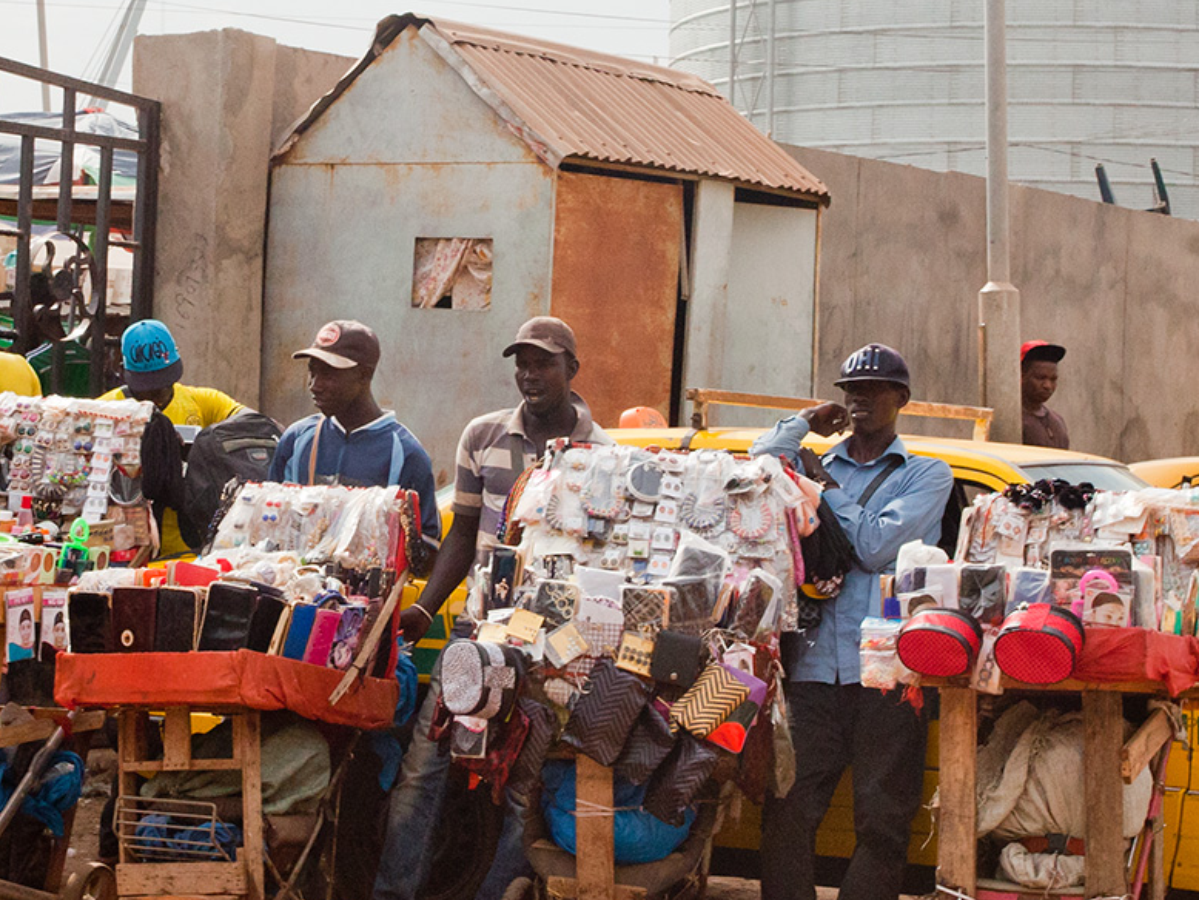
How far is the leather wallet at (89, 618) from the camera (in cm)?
678.5
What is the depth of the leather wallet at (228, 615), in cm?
665.6
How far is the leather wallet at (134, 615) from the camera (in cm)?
668.0
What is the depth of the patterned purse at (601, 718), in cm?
623.8
